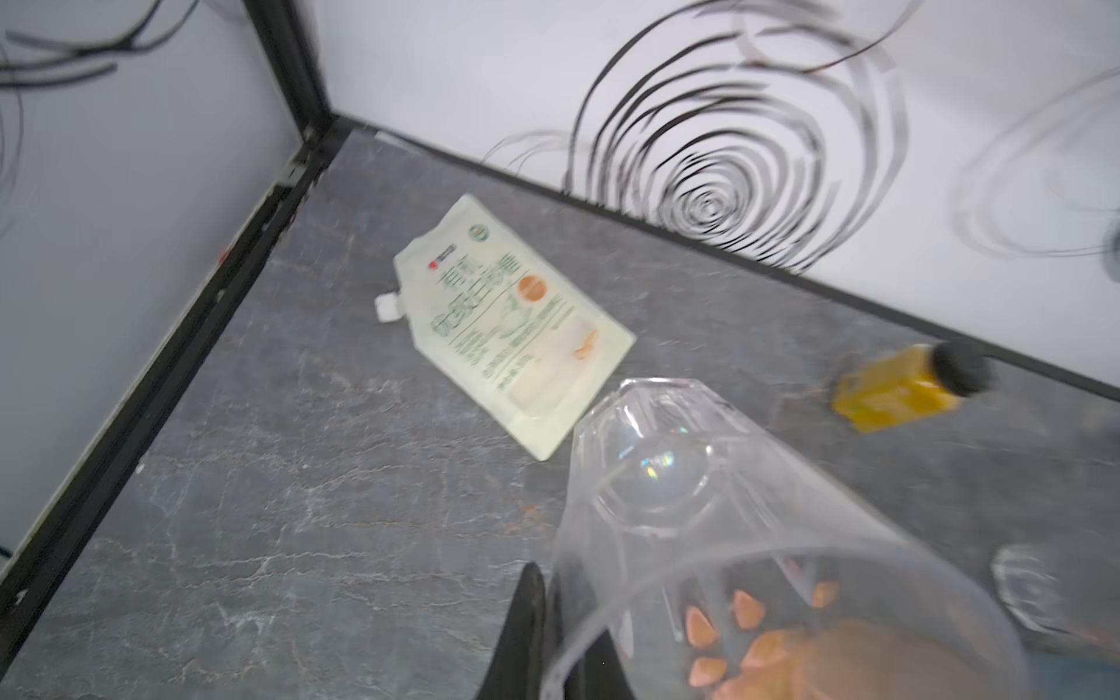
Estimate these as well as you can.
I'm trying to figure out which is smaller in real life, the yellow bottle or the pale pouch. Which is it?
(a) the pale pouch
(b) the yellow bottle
(b)
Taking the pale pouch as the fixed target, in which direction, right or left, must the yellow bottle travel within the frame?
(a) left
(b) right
(a)
